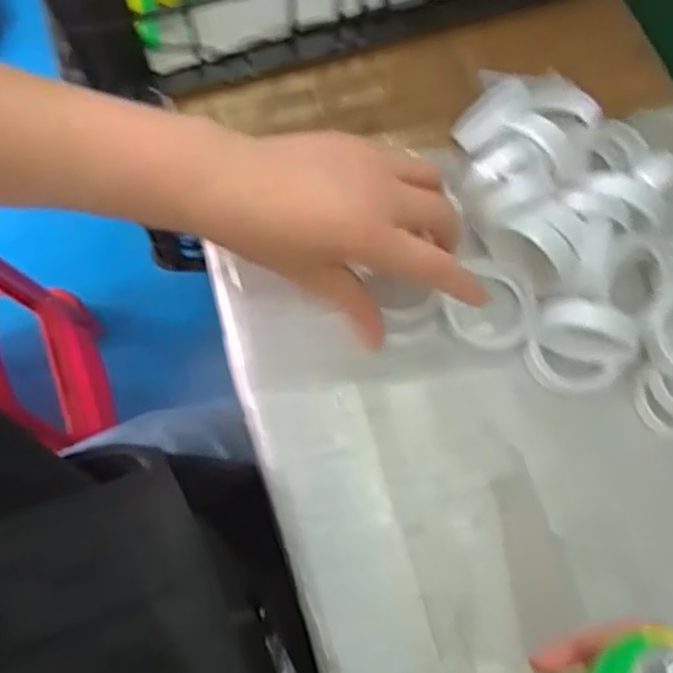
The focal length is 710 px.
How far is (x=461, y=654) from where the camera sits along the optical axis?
352mm

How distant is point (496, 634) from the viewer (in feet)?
1.168

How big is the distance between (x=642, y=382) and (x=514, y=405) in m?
0.073

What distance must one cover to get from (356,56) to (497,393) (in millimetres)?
248

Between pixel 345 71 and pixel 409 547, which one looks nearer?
pixel 409 547

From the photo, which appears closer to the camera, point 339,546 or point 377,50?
point 339,546

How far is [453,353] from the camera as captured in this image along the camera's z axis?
1.334 ft

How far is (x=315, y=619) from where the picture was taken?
14.27 inches

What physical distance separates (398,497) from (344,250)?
13.6 cm

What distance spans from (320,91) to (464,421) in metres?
0.239

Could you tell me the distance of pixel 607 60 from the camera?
0.484 m

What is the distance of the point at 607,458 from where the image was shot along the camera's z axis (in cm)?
39.2

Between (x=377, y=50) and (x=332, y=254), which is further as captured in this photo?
(x=377, y=50)

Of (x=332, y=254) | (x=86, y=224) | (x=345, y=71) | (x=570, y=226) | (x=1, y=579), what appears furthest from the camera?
(x=86, y=224)

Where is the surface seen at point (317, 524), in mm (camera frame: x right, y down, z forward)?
(-9, 97, 374)

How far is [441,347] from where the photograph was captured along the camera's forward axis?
0.408 metres

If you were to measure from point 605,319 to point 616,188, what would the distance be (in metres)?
0.085

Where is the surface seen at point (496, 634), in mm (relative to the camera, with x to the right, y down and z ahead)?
(79, 146, 356)

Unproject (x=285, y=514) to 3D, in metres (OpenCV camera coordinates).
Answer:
(-0.026, 0.093, 0.379)

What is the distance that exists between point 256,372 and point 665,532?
0.775 ft

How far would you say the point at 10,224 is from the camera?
3.778 ft

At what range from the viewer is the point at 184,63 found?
0.460 m

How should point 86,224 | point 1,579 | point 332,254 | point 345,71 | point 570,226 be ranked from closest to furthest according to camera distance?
point 1,579
point 332,254
point 570,226
point 345,71
point 86,224
